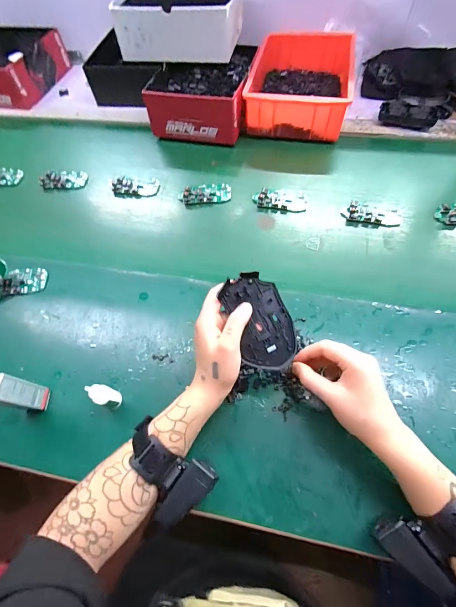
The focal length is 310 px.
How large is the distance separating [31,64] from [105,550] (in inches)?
40.62

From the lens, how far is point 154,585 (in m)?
0.345

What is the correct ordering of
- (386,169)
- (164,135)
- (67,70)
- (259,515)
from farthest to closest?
(67,70) → (164,135) → (386,169) → (259,515)

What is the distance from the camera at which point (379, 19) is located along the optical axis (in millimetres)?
687

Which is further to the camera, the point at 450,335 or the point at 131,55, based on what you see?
the point at 131,55

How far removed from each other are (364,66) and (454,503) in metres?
0.891

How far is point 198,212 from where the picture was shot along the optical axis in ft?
1.864

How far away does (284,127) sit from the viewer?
62.2 centimetres

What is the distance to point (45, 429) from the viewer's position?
1.352 feet

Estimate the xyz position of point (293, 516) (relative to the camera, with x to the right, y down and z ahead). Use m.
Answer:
(0.072, 0.235, 0.338)

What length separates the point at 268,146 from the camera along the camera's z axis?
25.64 inches

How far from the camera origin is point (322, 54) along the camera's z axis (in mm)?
720

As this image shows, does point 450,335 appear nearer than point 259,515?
No

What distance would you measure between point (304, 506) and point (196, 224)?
0.451 meters

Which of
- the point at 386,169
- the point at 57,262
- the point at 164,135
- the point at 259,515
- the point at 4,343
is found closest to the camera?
the point at 259,515

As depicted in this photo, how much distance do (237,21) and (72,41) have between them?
2.737 feet

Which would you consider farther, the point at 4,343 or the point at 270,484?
the point at 4,343

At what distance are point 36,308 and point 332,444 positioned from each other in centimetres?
46.4

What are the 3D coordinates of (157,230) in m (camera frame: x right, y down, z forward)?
(-0.127, -0.133, 0.555)

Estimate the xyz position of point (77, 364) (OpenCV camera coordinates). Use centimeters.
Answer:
(-21.4, 8.6, 43.6)

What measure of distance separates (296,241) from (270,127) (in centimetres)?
28.1

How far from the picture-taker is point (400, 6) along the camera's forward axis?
669 millimetres

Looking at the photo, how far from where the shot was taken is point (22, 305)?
480 mm
